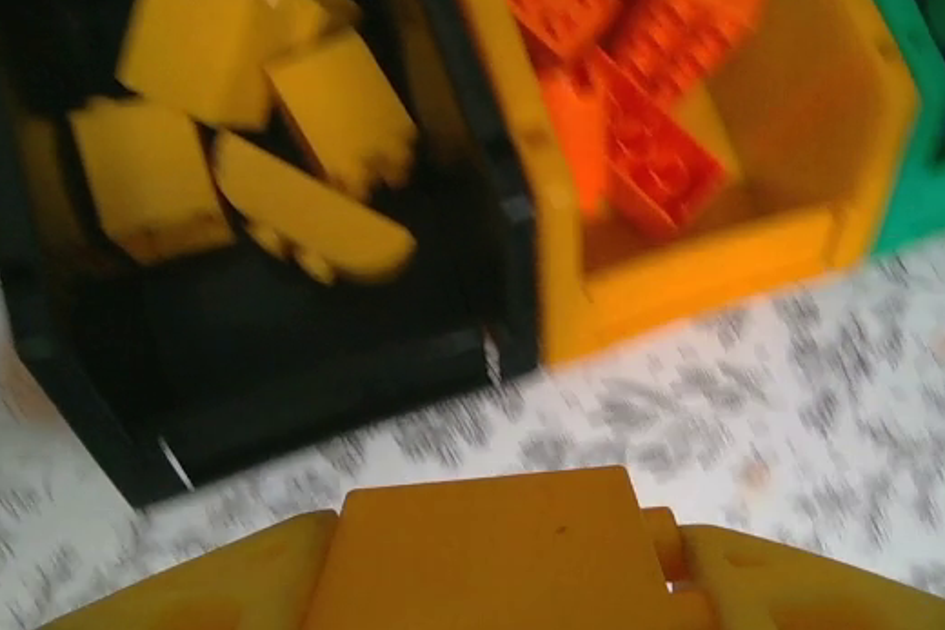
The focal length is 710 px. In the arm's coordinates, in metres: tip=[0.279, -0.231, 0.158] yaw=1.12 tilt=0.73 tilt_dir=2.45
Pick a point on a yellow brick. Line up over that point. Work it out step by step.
Yellow brick: pixel (484, 558)
Where the gripper would land: (512, 555)
Offset right in the picture ≈ -0.008 m
Offset up in the picture ≈ 0.002 m
Picture right, in the arm's axes = (cos(yaw), sin(yaw)) = (cos(1.12), sin(1.12)) = (0.436, 0.900)
Picture up, in the arm's axes = (-sin(yaw), cos(yaw)) = (-0.900, 0.436)
Move = offset right × picture right + offset up × picture up = -0.008 × (0.436, 0.900) + 0.002 × (-0.900, 0.436) = (-0.005, -0.006) m
New position = tip + move = (0.279, -0.231) + (-0.005, -0.006) = (0.274, -0.237) m
Distance to move = √((-0.005)² + (-0.006)²) = 0.008 m
Lined up before moving (within 0.02 m)? 0.008 < 0.02, so yes
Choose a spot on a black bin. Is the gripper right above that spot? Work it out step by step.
Black bin: pixel (277, 394)
Where the gripper would land: (512, 555)
Offset right in the picture ≈ -0.043 m
Offset up in the picture ≈ 0.033 m
Picture right, in the arm's axes = (cos(yaw), sin(yaw)) = (cos(1.12), sin(1.12)) = (0.436, 0.900)
Picture up, in the arm's axes = (-sin(yaw), cos(yaw)) = (-0.900, 0.436)
Move = offset right × picture right + offset up × picture up = -0.043 × (0.436, 0.900) + 0.033 × (-0.900, 0.436) = (-0.048, -0.024) m
New position = tip + move = (0.279, -0.231) + (-0.048, -0.024) = (0.231, -0.255) m
Distance to move = √((-0.048)² + (-0.024)²) = 0.054 m
Lined up (within 0.02 m)? 0.054 ≥ 0.02, so no
